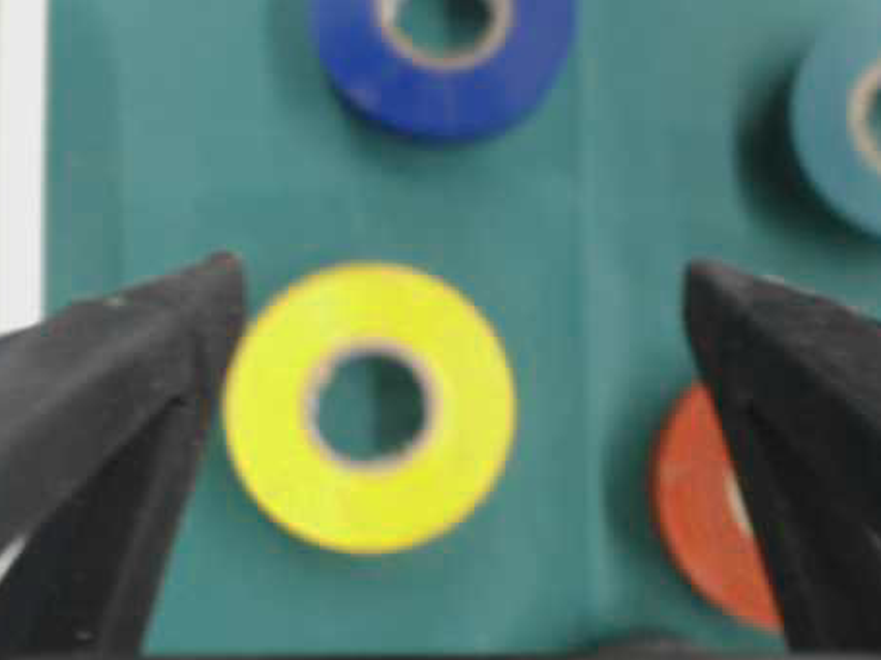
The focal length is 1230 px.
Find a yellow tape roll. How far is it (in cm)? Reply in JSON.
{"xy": [355, 310], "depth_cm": 32.7}
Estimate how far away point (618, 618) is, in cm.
33.4
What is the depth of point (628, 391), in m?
0.346
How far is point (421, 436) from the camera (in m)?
0.324
